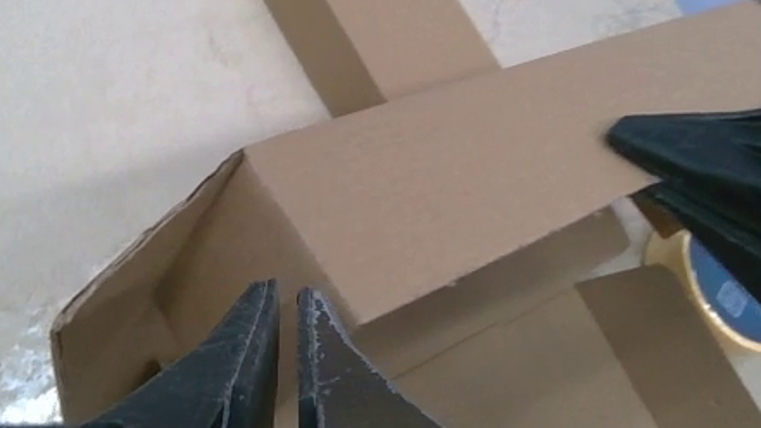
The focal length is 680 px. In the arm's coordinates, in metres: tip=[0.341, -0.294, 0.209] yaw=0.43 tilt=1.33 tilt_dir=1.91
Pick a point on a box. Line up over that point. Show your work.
Box: pixel (446, 213)
Where the gripper would land: (161, 425)
Gap right in the picture ≈ 0.042 m
Gap up in the picture ≈ 0.028 m
Picture right, in the arm's axes = (cos(yaw), sin(yaw)) = (cos(0.43), sin(0.43)) = (0.909, 0.417)
Picture up, in the arm's axes = (-sin(yaw), cos(yaw)) = (-0.417, 0.909)
Move = gap right × picture right + gap up × picture up = 0.042 × (0.909, 0.417) + 0.028 × (-0.417, 0.909) = (0.027, 0.043) m
Target = tip + move = (0.341, -0.294) + (0.027, 0.043) = (0.368, -0.251) m
Length of the move = √(0.027² + 0.043²) = 0.051 m
Lined up already (within 0.02 m)? 0.051 ≥ 0.02, so no
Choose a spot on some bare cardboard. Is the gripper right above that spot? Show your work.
Bare cardboard: pixel (361, 4)
Where the gripper would land: (161, 425)
Gap right in the picture ≈ 0.083 m
Gap up in the picture ≈ 0.231 m
Picture right, in the arm's axes = (cos(yaw), sin(yaw)) = (cos(0.43), sin(0.43)) = (0.909, 0.417)
Picture up, in the arm's axes = (-sin(yaw), cos(yaw)) = (-0.417, 0.909)
Move = gap right × picture right + gap up × picture up = 0.083 × (0.909, 0.417) + 0.231 × (-0.417, 0.909) = (-0.021, 0.245) m
Target = tip + move = (0.341, -0.294) + (-0.021, 0.245) = (0.320, -0.049) m
Length of the move = √((-0.021)² + 0.245²) = 0.246 m
Lined up (within 0.02 m)? 0.246 ≥ 0.02, so no
